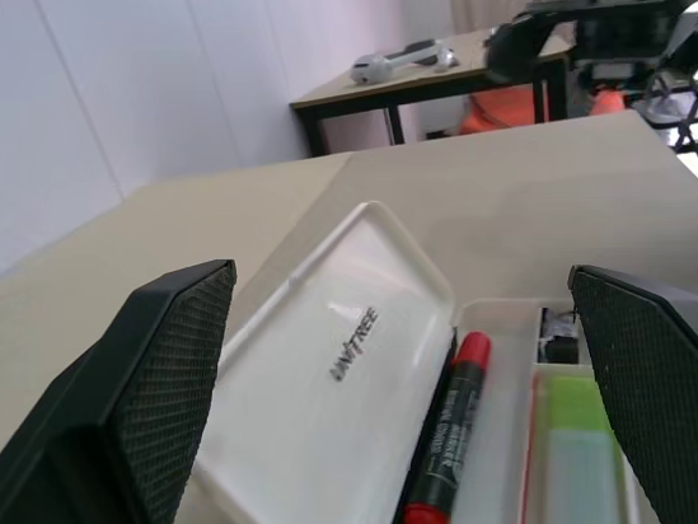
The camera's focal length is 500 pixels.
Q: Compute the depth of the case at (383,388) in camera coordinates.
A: approximately 24.9 cm
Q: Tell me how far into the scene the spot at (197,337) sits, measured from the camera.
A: approximately 8.2 cm
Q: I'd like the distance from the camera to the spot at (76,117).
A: approximately 78.7 cm
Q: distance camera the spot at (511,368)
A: approximately 28.0 cm
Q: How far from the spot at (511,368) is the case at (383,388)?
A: approximately 8.1 cm
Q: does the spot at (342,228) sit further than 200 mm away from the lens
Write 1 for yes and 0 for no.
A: 1
